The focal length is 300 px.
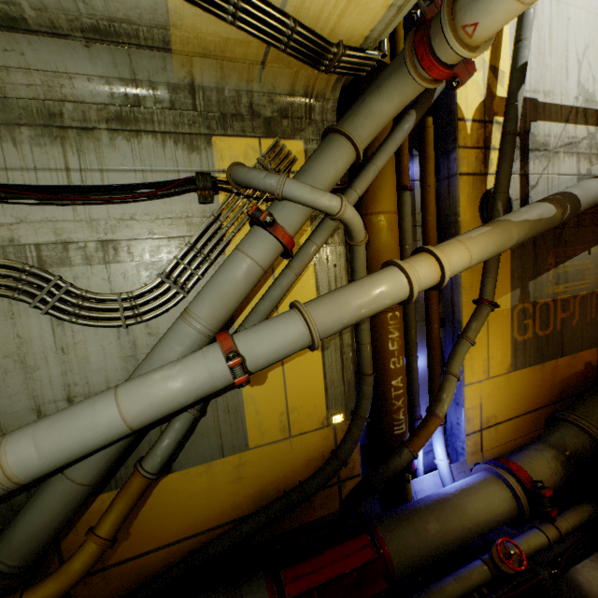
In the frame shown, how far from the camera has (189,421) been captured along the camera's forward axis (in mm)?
3613

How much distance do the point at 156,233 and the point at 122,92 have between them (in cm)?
166

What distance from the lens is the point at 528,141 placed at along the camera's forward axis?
5.96m

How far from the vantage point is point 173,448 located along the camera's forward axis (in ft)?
11.5

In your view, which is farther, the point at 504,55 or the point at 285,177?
the point at 504,55

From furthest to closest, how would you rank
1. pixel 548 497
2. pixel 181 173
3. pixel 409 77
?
pixel 548 497, pixel 181 173, pixel 409 77

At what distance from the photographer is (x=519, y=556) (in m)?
4.00

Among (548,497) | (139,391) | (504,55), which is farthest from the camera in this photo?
(504,55)

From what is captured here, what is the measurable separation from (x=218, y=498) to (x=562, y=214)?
22.3 feet

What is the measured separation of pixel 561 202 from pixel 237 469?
6.45 metres

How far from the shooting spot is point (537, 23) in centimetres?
577

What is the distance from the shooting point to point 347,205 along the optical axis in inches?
147

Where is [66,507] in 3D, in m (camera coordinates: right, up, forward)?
(-2.43, -2.18, 3.13)

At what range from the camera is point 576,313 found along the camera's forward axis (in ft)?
22.8

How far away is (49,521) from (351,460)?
4.09 m

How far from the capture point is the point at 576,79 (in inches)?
247

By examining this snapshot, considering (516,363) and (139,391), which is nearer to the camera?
(139,391)

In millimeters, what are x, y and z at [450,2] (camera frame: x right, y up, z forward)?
(1390, 2715, 2736)

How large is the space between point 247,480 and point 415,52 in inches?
231

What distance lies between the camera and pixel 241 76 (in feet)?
12.5

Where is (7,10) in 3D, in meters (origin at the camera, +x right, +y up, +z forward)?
(-2.60, 2.58, 2.67)

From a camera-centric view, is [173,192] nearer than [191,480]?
Yes

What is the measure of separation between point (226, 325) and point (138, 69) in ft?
10.7
